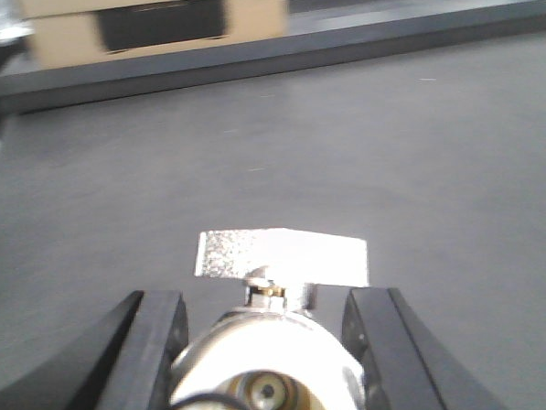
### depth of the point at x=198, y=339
about 106 mm

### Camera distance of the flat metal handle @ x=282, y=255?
about 143 mm

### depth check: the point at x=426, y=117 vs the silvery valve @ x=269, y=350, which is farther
the point at x=426, y=117

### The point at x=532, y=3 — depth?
about 1044 mm

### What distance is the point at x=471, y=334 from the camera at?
about 498 mm

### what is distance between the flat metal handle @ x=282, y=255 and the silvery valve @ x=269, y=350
about 48 mm

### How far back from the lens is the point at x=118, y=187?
about 700 mm

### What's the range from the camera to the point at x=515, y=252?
about 581 mm

